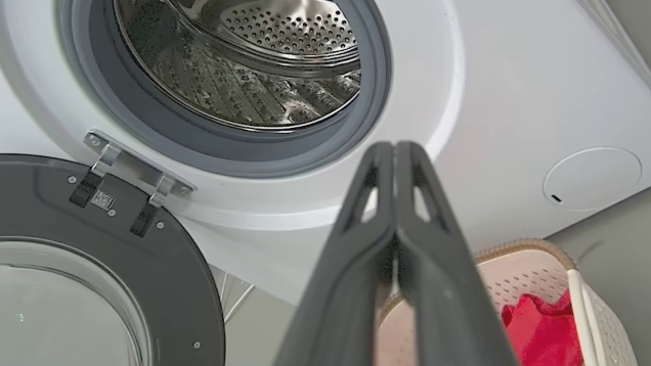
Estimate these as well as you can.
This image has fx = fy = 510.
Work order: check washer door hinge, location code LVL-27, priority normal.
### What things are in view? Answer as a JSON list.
["washing machine", "open round door", "metal drum", "basket", "red cloth", "gripper"]

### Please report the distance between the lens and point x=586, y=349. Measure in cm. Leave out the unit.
40.5

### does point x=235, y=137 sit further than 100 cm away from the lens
no

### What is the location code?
LVL-27

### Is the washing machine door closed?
No, it's open.

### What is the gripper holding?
The gripper doesn't appear to be holding anything.

